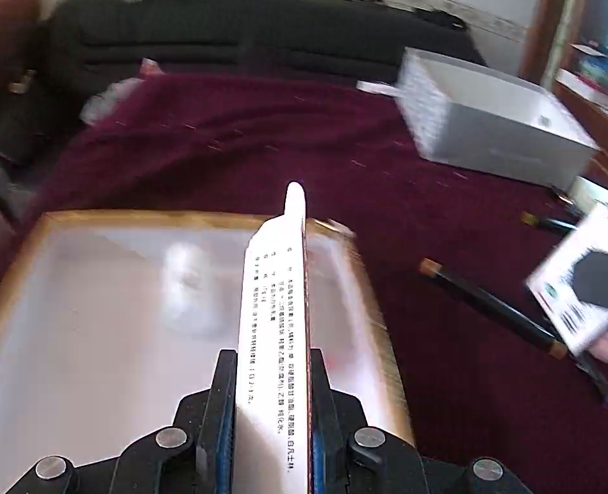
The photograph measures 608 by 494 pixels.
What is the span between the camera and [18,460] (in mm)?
148

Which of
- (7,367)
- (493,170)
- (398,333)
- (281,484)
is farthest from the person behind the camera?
(493,170)

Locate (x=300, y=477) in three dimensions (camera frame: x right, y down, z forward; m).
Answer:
(0.000, 0.050, 0.075)

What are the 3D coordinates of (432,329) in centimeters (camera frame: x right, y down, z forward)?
(9.8, 6.2, 28.4)

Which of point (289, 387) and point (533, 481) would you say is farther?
point (533, 481)

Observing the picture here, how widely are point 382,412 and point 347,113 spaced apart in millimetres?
482

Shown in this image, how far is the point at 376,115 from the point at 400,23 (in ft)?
3.58

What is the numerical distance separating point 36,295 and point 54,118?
3.976 ft

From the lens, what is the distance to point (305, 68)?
53.27 inches

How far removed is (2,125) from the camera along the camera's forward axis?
90.9 cm

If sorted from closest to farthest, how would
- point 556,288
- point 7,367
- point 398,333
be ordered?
point 7,367
point 398,333
point 556,288

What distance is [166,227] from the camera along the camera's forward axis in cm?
26.9

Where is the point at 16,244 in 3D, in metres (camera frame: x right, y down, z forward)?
(-0.236, -0.005, 0.262)

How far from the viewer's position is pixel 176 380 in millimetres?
212

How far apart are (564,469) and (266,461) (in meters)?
0.26

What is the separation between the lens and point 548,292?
1.038ft

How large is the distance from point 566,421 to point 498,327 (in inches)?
3.96

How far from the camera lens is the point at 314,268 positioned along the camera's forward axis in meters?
0.28

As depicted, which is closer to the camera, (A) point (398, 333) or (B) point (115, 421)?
(B) point (115, 421)

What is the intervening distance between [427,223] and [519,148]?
0.23 meters

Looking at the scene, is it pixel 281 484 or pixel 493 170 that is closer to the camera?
pixel 281 484

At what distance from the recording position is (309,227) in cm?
29.0

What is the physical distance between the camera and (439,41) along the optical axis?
1.41 m
